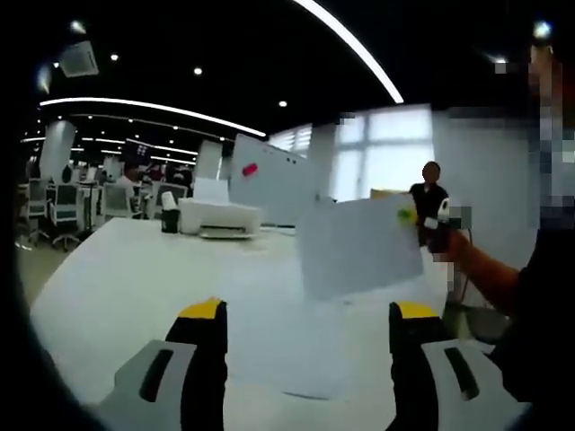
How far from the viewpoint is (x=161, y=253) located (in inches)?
17.22

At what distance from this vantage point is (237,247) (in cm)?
70.0

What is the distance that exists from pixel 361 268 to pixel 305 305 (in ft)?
0.540

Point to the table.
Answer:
(126, 278)

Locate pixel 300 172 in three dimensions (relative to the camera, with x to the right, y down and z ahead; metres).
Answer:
(-0.030, -0.371, 1.599)

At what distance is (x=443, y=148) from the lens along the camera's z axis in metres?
1.884

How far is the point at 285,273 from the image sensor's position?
1.692ft

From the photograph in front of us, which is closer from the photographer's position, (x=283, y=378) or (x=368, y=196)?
(x=283, y=378)

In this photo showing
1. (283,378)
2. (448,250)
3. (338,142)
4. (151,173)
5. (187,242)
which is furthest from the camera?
(151,173)

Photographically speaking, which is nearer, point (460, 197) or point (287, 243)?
point (287, 243)

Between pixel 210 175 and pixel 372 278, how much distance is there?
5.956 m

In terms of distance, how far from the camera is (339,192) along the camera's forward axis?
3023mm

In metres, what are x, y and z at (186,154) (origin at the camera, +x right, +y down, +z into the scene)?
(-3.971, -2.067, 5.255)

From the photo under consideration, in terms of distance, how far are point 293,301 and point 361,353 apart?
18.4 cm

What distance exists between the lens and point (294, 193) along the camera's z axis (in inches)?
62.01

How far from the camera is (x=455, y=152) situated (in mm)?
1769

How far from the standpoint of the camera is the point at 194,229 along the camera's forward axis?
0.746m

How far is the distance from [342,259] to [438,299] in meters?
0.315

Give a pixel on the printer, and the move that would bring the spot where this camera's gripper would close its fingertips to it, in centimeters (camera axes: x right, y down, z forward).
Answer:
[217, 218], offset (-39.9, -3.9, 69.4)
